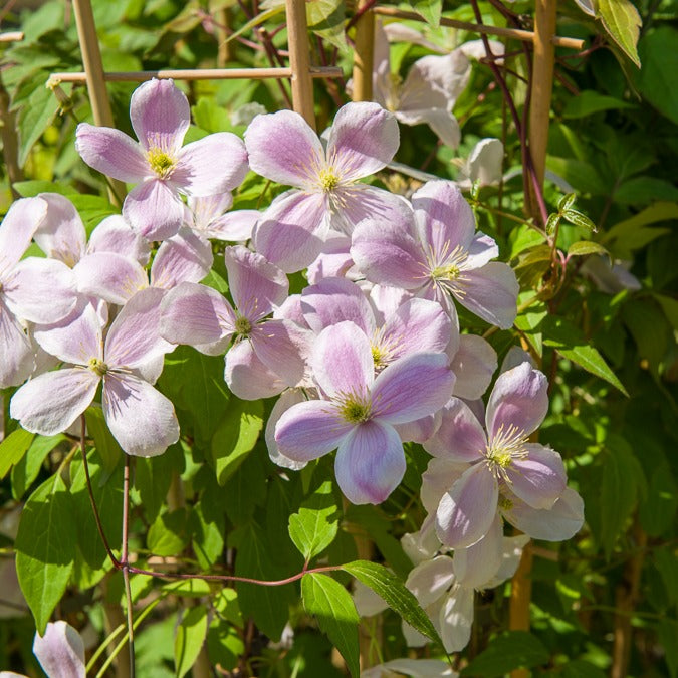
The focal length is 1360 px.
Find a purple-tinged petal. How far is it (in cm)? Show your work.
Pixel: (54, 400)
Endpoints: (12, 418), (99, 377)
Apparent span = √((99 - 12)² + (418 - 377)²) = 96 px
Actual span ≈ 3.1 cm
Depth = focal length × actual span / apparent span = 1360 × 3.1 / 96 = 43.9 cm
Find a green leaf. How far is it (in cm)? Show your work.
Pixel: (45, 547)
Endpoints: (39, 632), (51, 477)
Apparent span = √((51 - 39)² + (632 - 477)²) = 155 px
Actual span ≈ 5.6 cm
Depth = focal length × actual span / apparent span = 1360 × 5.6 / 155 = 49.1 cm
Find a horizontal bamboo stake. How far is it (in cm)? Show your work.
Pixel: (198, 74)
Endpoints: (47, 80), (341, 70)
Apparent span = √((341 - 47)² + (80 - 70)²) = 294 px
Actual span ≈ 10.7 cm
Depth = focal length × actual span / apparent span = 1360 × 10.7 / 294 = 49.5 cm
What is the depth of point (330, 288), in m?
0.442
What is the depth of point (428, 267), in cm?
45.4
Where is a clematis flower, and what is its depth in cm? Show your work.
Pixel: (495, 457)
Endpoints: (457, 547), (533, 369)
Apparent span = √((533 - 457)² + (547 - 369)²) = 194 px
Actual span ≈ 6.5 cm
Depth = focal length × actual span / apparent span = 1360 × 6.5 / 194 = 45.6 cm
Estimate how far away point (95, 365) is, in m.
0.446
